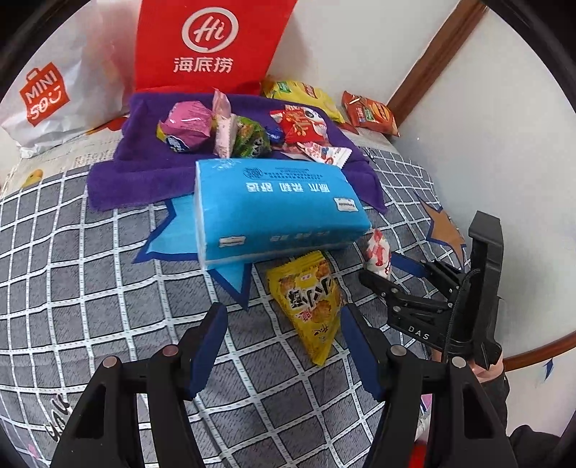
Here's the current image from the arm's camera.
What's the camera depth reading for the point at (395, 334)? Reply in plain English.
20.8 cm or so.
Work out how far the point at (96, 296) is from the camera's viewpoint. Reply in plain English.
Around 13.7 cm.
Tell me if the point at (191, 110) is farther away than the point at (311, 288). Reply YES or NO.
YES
